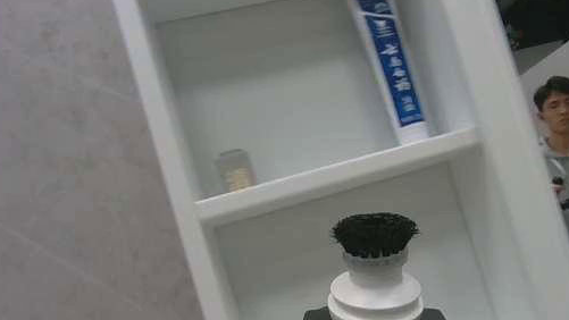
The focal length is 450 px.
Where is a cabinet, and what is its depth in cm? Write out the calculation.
Pixel: (314, 177)
Edges: (169, 191), (519, 91)
Apparent size = √((519 − 169)² + (191 − 91)²) = 364 px
Physical size ≈ 29.4 cm
Distance = focal length × physical size ÷ apparent size = 450 × 29.4 ÷ 364 = 36.3 cm
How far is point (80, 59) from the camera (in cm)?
42.3
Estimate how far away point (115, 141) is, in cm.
42.5
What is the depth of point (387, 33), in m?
0.427
